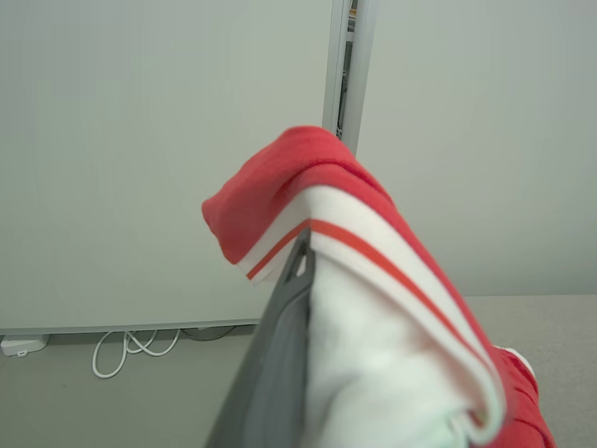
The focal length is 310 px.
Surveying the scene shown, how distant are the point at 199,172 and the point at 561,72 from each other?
78.1 cm

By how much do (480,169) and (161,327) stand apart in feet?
2.859

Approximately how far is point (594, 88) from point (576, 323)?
53.1 centimetres

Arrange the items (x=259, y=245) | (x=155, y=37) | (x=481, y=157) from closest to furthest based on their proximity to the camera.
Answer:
(x=259, y=245) < (x=155, y=37) < (x=481, y=157)

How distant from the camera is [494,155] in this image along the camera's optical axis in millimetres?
647

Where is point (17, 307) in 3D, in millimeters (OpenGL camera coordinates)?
(-653, -194, -730)

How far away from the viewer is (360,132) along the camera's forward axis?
60.7 cm

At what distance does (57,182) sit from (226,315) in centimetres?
46.2

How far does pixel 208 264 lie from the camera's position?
72.4 centimetres

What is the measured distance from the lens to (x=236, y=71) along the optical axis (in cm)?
54.3

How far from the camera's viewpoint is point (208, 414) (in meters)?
0.661

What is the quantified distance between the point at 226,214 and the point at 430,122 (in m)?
0.596

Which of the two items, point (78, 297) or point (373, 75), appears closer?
point (373, 75)

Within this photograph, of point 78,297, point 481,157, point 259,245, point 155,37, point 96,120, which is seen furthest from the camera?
point 78,297

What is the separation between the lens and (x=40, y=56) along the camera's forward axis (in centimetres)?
50.9

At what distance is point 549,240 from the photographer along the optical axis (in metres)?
0.780

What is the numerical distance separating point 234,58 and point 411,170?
41.7 centimetres

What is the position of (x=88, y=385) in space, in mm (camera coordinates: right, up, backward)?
(-483, -372, -720)

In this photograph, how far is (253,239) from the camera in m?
0.137

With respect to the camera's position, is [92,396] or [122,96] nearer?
[122,96]

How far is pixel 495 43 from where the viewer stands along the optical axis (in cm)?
53.7

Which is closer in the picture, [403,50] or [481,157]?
[403,50]

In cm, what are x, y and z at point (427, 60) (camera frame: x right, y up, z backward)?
(24.3, 31.1, -54.8)
